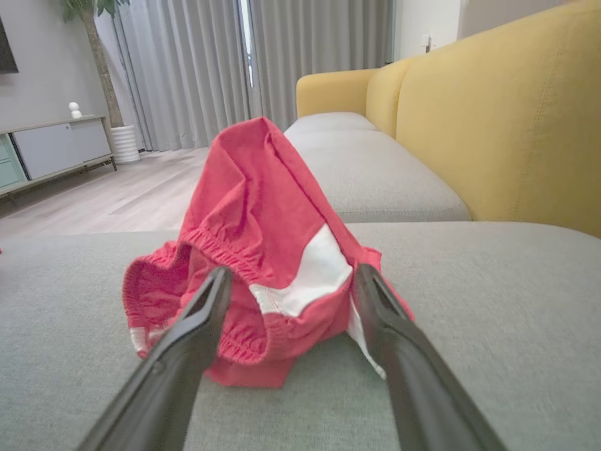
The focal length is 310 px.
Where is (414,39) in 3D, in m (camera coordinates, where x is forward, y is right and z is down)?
(2.445, 0.862, -1.406)

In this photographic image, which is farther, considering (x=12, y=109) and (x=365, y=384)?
(x=12, y=109)

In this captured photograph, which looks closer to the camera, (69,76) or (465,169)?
(465,169)

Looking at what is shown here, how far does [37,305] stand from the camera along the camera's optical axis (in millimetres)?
300

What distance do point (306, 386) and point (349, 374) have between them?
0.032 metres

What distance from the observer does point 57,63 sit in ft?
8.911

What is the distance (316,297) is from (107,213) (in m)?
1.988

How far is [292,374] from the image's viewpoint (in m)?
0.212

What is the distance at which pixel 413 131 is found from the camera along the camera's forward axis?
48.26 inches

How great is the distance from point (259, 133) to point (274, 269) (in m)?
0.109

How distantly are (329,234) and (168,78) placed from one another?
4150 mm

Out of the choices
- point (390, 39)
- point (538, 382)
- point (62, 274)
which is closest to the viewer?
point (538, 382)

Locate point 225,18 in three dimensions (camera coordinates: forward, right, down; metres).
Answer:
(3.389, -0.805, -2.201)

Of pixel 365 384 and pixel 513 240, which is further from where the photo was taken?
pixel 513 240

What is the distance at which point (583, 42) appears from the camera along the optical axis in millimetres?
472

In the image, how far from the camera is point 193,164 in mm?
2954

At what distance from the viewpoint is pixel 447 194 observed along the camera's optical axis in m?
0.676

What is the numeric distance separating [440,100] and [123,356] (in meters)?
1.006

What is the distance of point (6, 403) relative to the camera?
0.656 feet

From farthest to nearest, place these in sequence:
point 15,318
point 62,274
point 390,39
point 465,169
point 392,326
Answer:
point 390,39
point 465,169
point 62,274
point 15,318
point 392,326

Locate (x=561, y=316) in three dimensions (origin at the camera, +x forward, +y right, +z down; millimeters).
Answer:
(258, 222, 77)

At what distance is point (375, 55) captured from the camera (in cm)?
341.7

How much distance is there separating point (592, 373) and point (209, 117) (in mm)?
4065
